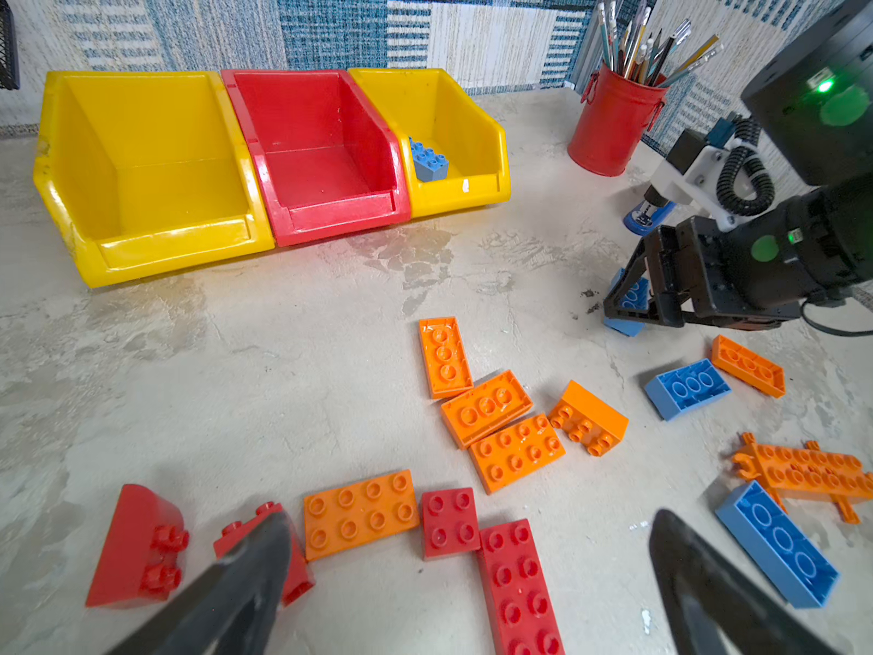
Question: If this photo were flipped top to bottom, would the orange brick seen at (x=516, y=451) appear to the right or left of the orange lego seen at (x=353, y=514)?
A: right
B: left
Answer: A: right

Question: A bar sliding in from the left side of the image would reach which one last, the orange brick seen at (x=516, y=451) or the orange lego seen at (x=353, y=514)?
A: the orange brick
B: the orange lego
Answer: A: the orange brick

